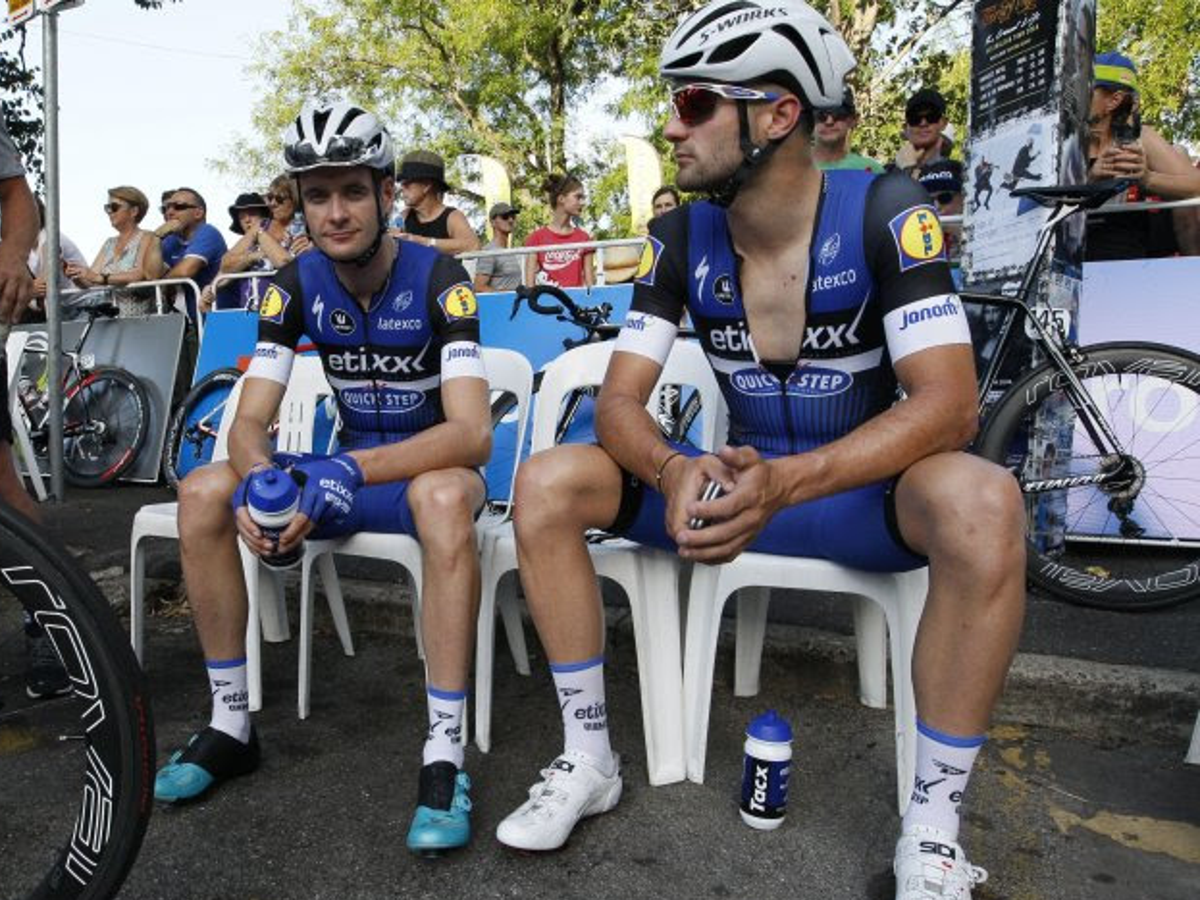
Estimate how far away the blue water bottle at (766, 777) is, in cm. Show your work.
Edges: (771, 710), (762, 830)
True span ≈ 26.9 cm
Apparent span = √((771 − 762)² + (830 − 710)²) = 120 px
Focal length ≈ 950 px
Distance = focal length × true span / apparent span = 950 × 26.9 / 120 = 213.0 cm
